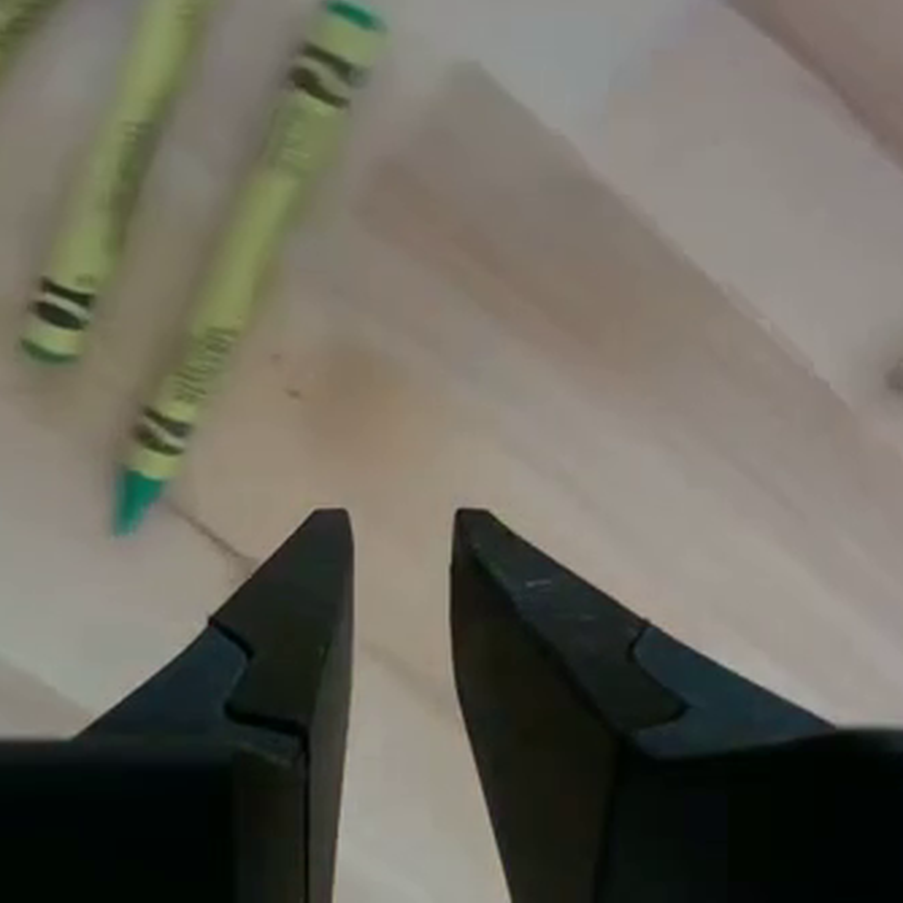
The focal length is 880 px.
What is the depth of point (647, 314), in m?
0.144
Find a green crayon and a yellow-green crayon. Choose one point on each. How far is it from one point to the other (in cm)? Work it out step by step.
Green crayon: at (87, 209), depth ≈ 13.2 cm
Yellow-green crayon: at (347, 39), depth ≈ 12.5 cm
Offset across the image ≈ 4.5 cm
Depth offset = 13.2 - 12.5 = 0.7 cm
Total distance = √(offset across the image² + depth offset²) = √(4.5² + 0.7²) = 4.6 cm
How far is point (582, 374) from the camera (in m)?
0.147
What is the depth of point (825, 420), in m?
0.150
